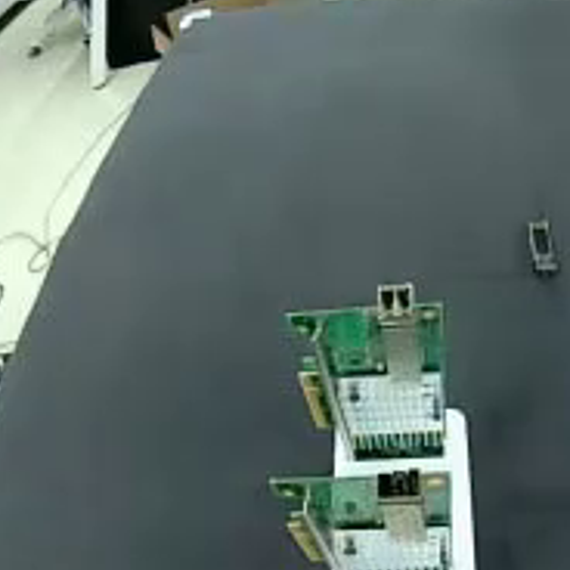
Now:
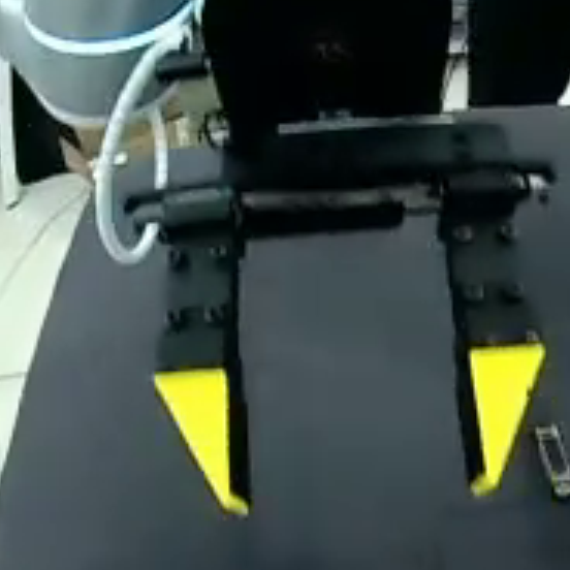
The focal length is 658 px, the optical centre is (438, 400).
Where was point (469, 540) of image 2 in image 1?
[453, 296]
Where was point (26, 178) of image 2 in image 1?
[115, 62]
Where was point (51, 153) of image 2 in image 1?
[141, 42]
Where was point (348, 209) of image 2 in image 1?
moved
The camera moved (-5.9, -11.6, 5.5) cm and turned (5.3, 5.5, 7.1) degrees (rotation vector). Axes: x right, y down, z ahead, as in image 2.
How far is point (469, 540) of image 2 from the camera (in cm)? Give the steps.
In image 1: (453, 296)
Lens distortion: small
Corrected for the turn = (453, 296) rotated by (-5.3, -5.5, -7.1) degrees = (381, 360)
Parallax in y = 360 - 540 = -180 px
Pixels from centre = 360 - 400 = -40 px
Depth = (focal length * move down - pixels from centre * move ahead) / parallax = (658 * (-11.6) - (-40) * 5.5) / (-180) = (-7632.8 - (-220)) / (-180) = -7412.8 / (-180) = 41.2 cm
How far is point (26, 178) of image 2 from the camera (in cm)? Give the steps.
In image 1: (115, 62)
Lens distortion: too large to triangulate
Depth ≈ 199.2 cm
